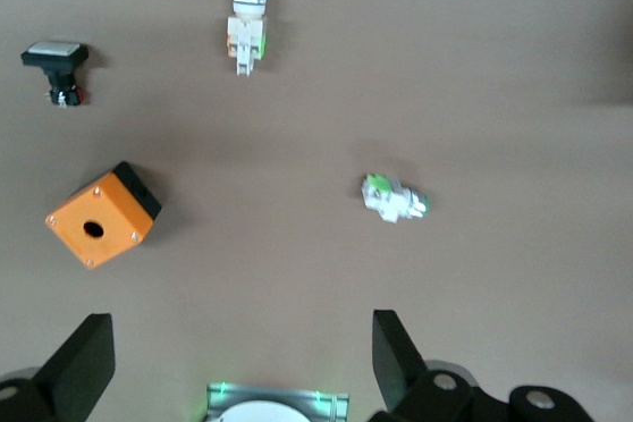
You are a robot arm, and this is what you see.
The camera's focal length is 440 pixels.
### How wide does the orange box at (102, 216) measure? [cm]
10.0cm.

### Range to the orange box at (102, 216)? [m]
0.434m.

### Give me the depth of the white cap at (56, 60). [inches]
16.0in.

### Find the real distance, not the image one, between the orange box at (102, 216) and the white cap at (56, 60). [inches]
6.1in.

